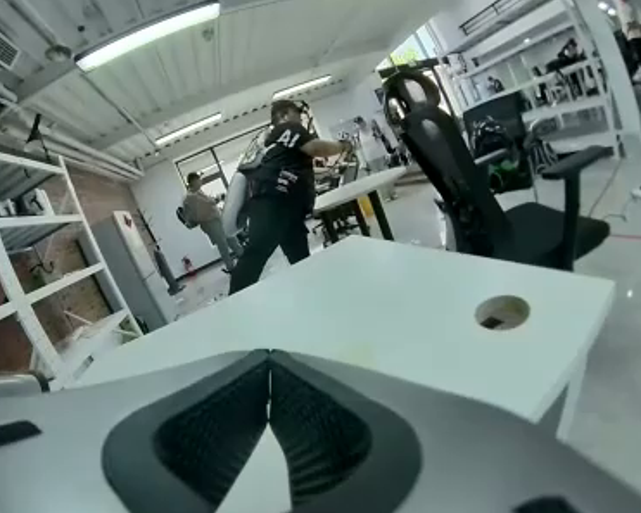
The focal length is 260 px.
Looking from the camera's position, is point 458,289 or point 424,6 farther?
point 424,6

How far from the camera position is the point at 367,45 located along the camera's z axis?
12.407 feet

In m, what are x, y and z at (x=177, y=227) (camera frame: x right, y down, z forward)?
(-2.817, -0.545, 4.607)

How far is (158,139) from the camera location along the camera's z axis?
338.6cm

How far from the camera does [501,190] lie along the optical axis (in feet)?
5.165

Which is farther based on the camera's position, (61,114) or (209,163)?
(209,163)

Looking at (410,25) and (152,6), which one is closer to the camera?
(152,6)

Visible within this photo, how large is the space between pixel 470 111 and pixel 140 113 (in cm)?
404.3

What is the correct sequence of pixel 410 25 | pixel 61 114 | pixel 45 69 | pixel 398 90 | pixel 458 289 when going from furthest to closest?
pixel 410 25 → pixel 61 114 → pixel 45 69 → pixel 398 90 → pixel 458 289

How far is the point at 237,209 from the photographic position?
1522 mm

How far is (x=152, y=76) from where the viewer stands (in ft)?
7.315

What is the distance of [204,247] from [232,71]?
3.332 meters

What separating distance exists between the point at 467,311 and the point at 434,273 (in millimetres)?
113

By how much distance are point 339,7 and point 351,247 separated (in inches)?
142.17

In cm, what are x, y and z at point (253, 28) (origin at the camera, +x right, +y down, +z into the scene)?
(-67.4, -263.6, 227.9)

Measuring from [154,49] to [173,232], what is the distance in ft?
11.414

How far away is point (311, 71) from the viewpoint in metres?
3.923

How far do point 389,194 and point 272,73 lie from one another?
292.5 centimetres

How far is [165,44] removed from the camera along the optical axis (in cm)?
181.8

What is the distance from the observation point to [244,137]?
4647mm

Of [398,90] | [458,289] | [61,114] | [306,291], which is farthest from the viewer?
[61,114]

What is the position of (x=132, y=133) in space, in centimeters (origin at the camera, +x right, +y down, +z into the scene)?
(-277.2, -181.8, 297.2)

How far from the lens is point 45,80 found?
1.130 metres
